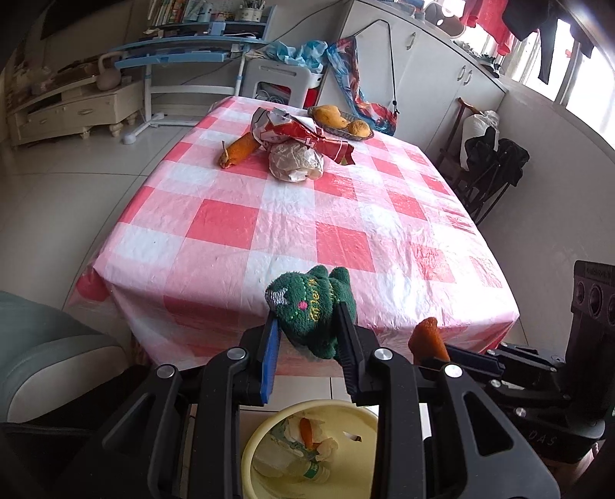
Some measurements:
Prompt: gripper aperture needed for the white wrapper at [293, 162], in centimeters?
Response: Close to 6.5 centimeters.

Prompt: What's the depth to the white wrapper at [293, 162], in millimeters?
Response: 253 millimeters.

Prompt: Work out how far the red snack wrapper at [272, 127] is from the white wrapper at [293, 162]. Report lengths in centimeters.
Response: They're about 5.2 centimeters apart.

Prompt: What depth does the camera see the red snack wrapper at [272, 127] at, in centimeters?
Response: Roughly 24.9 centimeters from the viewpoint.

